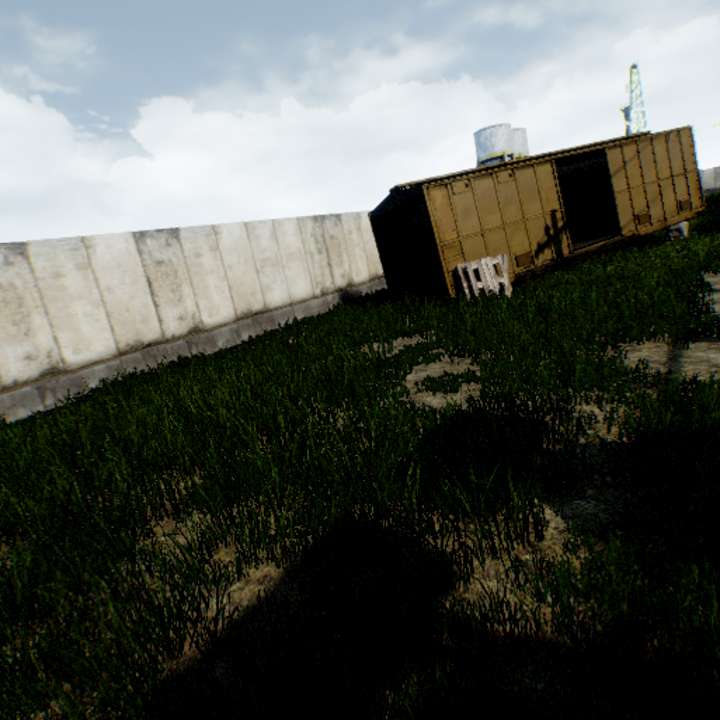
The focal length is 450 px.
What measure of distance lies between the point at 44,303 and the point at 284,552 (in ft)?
30.4

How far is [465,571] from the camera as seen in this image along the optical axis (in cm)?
308

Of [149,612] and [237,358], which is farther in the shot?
[237,358]

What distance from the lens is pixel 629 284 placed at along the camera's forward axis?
392 inches

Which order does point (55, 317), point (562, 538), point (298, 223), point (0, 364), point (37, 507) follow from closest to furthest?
point (562, 538) → point (37, 507) → point (0, 364) → point (55, 317) → point (298, 223)

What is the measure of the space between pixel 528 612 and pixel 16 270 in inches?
437

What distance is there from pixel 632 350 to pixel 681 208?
14.4m

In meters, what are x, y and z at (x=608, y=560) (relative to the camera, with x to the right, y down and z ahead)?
(1.44, 1.16, 2.69)

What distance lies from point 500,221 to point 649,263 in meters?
4.04

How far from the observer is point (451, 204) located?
12542 millimetres

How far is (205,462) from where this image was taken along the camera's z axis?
17.1 feet

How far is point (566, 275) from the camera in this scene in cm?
1276

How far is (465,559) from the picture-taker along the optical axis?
115 inches

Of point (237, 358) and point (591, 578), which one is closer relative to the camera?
point (591, 578)

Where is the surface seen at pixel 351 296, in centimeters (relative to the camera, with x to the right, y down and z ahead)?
(-37, -260, 1821)

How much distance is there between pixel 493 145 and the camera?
5002 centimetres

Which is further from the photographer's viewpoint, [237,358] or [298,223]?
[298,223]

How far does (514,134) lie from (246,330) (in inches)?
2078

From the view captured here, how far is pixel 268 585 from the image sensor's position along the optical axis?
3304 millimetres

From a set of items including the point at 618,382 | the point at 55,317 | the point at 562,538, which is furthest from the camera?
the point at 55,317

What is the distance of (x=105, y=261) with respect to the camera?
10722 mm

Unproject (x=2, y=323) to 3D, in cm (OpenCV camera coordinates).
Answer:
(-743, -77, 912)

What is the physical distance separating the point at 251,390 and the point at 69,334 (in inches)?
230
